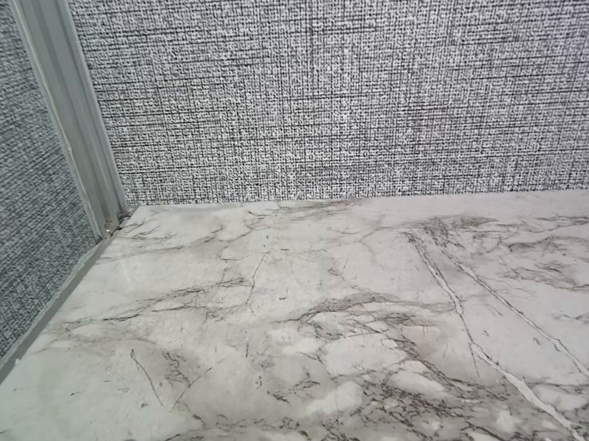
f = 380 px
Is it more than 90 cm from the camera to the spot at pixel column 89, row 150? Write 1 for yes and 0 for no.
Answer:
0
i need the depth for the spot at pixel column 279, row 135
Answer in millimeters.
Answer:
499 mm, roughly.
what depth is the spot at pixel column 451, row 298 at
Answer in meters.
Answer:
It's 0.318 m away.
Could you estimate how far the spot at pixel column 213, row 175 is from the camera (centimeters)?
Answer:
It's 51.9 cm away.
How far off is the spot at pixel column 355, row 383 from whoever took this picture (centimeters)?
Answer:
Close to 25.1 cm.
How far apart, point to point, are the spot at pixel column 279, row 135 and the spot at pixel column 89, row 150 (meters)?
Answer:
Roughly 0.243 m in a straight line.
